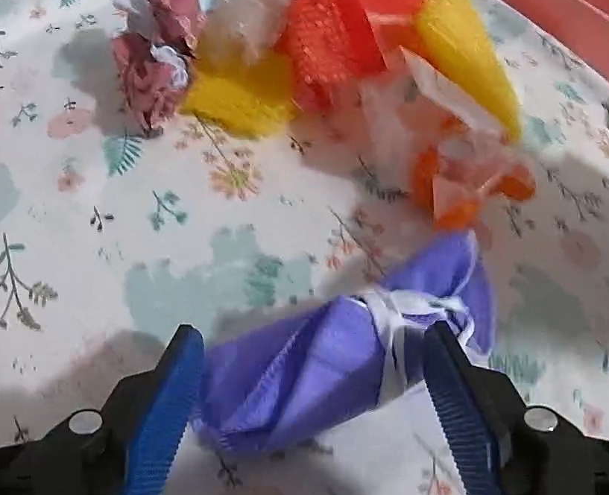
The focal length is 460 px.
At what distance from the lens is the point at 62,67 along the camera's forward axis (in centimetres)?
21.2

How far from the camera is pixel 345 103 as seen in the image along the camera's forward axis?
0.643 ft

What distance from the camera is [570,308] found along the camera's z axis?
0.162 meters

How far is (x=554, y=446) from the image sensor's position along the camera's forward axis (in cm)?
6.7

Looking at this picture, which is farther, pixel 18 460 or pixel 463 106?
pixel 463 106

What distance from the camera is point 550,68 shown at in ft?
0.888

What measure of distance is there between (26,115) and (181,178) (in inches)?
3.74

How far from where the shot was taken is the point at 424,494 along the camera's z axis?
0.392ft

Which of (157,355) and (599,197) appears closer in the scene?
(157,355)

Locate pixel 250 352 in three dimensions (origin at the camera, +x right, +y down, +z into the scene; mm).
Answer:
(-15, 29, 123)

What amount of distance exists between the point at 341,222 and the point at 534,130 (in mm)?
136

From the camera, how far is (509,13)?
0.976 feet

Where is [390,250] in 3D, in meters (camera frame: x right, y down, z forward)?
(0.032, 0.001, 0.171)

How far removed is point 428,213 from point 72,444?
0.155 metres

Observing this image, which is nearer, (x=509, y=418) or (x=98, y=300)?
(x=509, y=418)

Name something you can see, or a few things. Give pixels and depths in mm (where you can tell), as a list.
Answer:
- orange-and-clear wrapper (461, 173)
- purple wrapper (342, 366): 118 mm
- crumpled dark-red wrapper (157, 62): 167 mm
- flower-print table (21, 232): 155 mm

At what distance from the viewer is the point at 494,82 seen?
0.638ft

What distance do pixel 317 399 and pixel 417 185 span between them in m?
0.096
